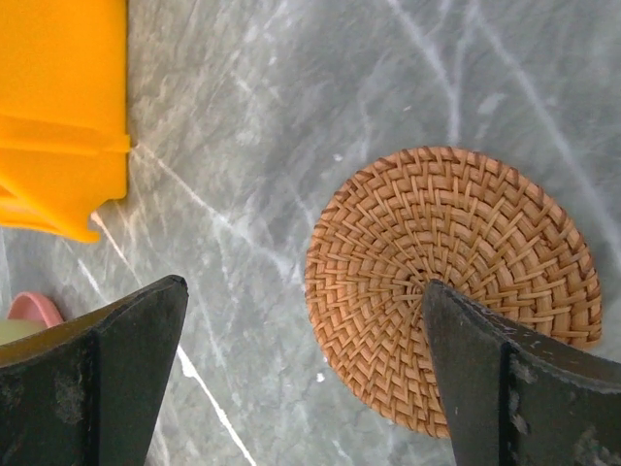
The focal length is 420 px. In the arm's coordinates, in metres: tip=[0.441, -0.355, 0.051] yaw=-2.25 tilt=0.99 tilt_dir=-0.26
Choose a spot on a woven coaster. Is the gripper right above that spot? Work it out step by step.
Woven coaster: at (439, 216)
Where the gripper would land: (333, 278)
Offset right in the image: about 0.043 m
Offset up in the image: about 0.025 m
Image right, in the arm's axes = (cos(yaw), sin(yaw)) = (cos(-2.25), sin(-2.25)) = (-0.628, -0.778)
Image up, in the arm's axes = (-sin(yaw), cos(yaw)) = (0.778, -0.628)
Move = offset right * image right + offset up * image up = 0.043 * (-0.628, -0.778) + 0.025 * (0.778, -0.628) = (-0.008, -0.049) m
New position = tip + move = (0.441, -0.355) + (-0.008, -0.049) = (0.433, -0.404) m
Length of the move = sqrt((-0.008)^2 + (-0.049)^2) = 0.050 m
Lined up (within 0.02 m)? 0.050 >= 0.02, so no
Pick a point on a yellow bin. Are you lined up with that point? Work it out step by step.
Yellow bin: at (18, 138)
Where the gripper would land: (333, 278)
Offset right in the image: about -0.140 m
Offset up in the image: about 0.062 m
Image right, in the arm's axes = (cos(yaw), sin(yaw)) = (cos(-2.25), sin(-2.25)) = (-0.628, -0.778)
Image up, in the arm's axes = (-sin(yaw), cos(yaw)) = (0.778, -0.628)
Move = offset right * image right + offset up * image up = -0.140 * (-0.628, -0.778) + 0.062 * (0.778, -0.628) = (0.136, 0.070) m
New position = tip + move = (0.441, -0.355) + (0.136, 0.070) = (0.577, -0.285) m
Length of the move = sqrt(0.136^2 + 0.070^2) = 0.153 m
Lined up (within 0.02 m)? 0.153 >= 0.02, so no
